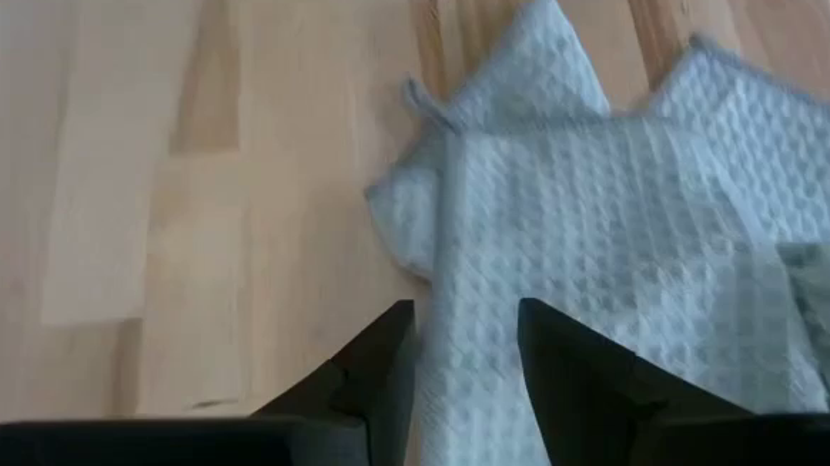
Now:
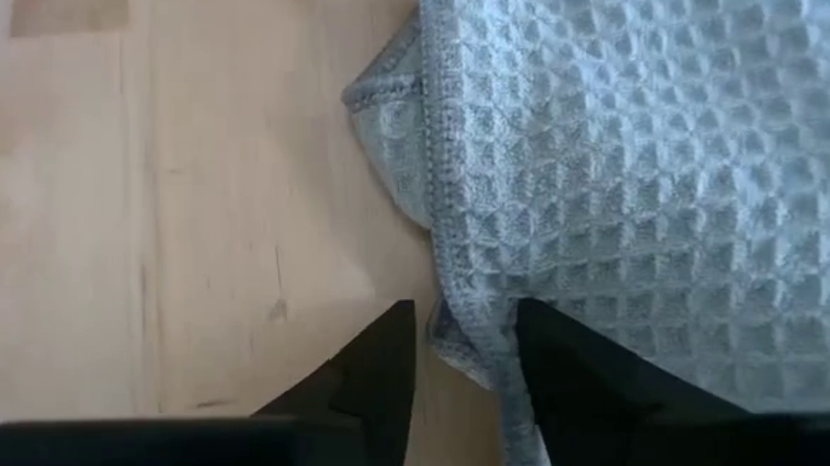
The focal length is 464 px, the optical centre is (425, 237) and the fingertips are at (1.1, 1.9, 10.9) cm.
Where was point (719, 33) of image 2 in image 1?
[630, 170]
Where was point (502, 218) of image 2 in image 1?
[484, 284]
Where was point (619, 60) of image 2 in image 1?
[566, 182]
